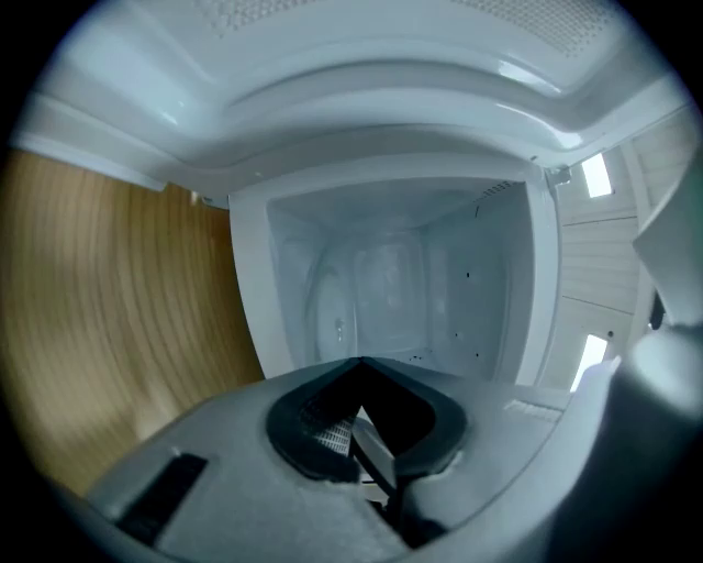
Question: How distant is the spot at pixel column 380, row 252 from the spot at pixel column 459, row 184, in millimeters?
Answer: approx 254 mm

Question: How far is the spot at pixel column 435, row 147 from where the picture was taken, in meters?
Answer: The spot at pixel column 435, row 147 sits about 0.06 m away.

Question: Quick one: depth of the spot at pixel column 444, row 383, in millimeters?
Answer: Looks like 67 mm.

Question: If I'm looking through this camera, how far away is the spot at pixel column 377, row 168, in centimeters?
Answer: Approximately 8 cm.

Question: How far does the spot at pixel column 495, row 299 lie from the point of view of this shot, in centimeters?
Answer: The camera is 14 cm from the spot at pixel column 495, row 299.

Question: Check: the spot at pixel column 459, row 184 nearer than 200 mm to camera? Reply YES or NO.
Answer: YES

